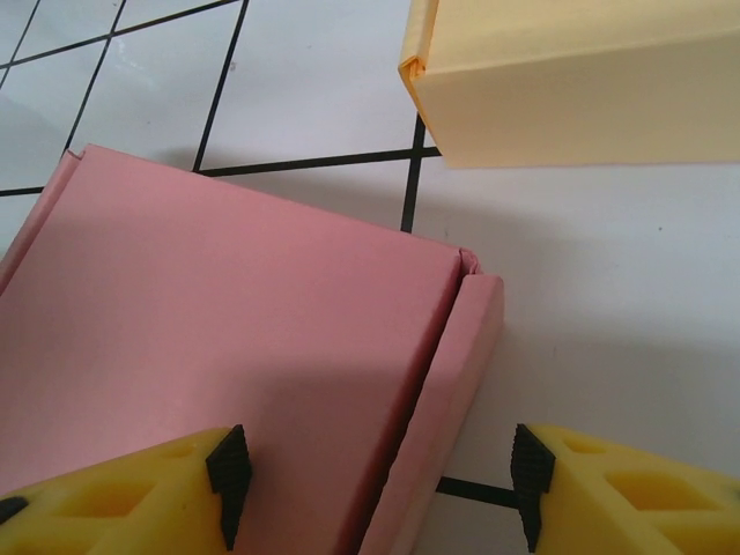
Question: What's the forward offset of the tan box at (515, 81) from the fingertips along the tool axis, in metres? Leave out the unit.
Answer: 0.048

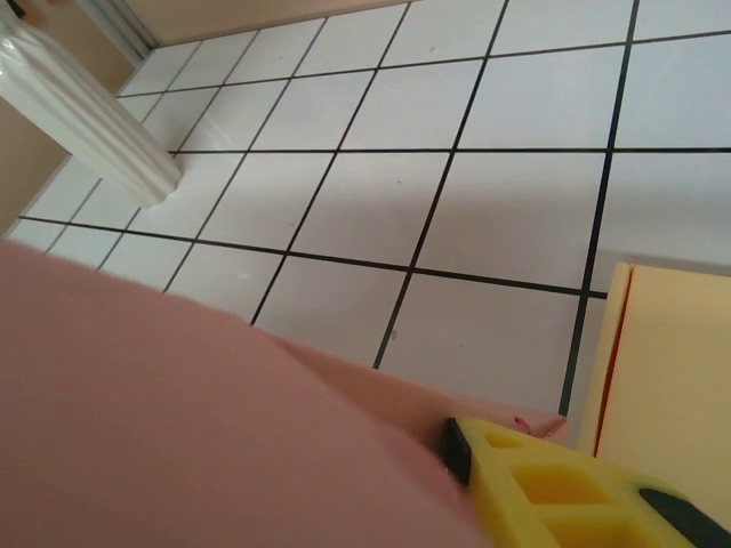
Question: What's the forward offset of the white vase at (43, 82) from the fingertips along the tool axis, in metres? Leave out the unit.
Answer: 0.286

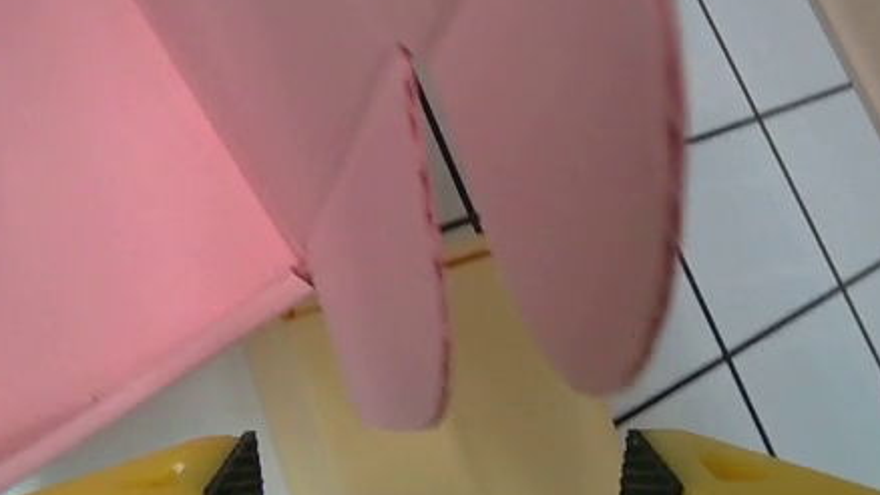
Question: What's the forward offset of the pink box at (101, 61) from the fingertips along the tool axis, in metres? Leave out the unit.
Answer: 0.148

